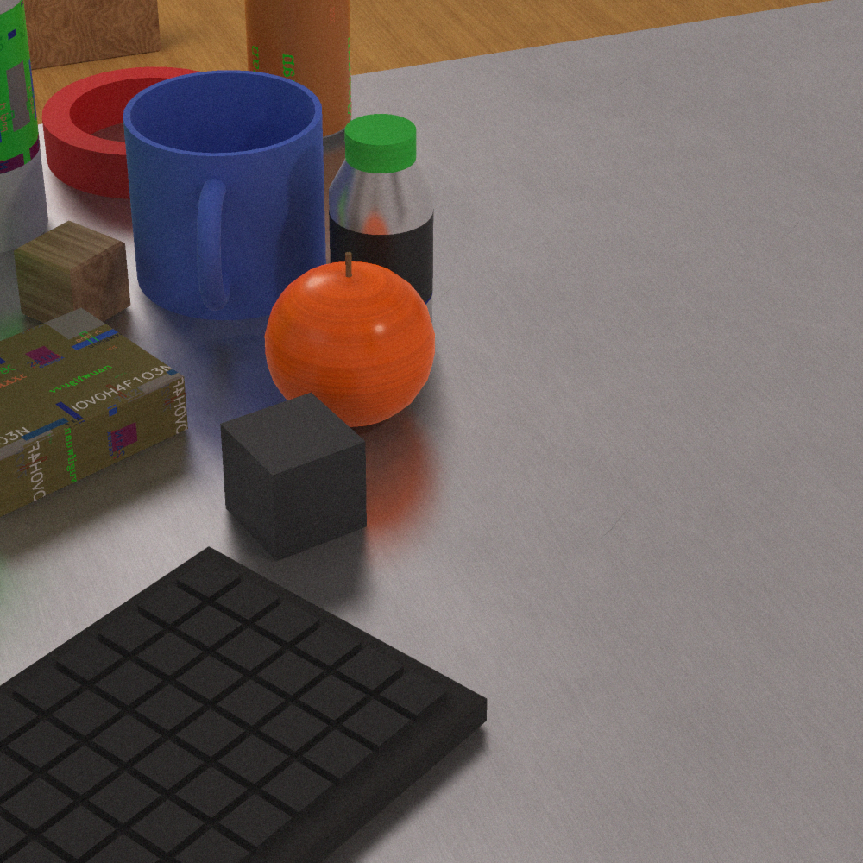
* **Euclidean the cube at (x=72, y=274)–the block at (x=294, y=475):** 18.4 centimeters.
* **Euclidean the mug at (x=224, y=197)–the bottle at (x=384, y=202):** 7.2 centimeters.
* **camera range to the mug at (x=224, y=197):** 85.8 centimeters.
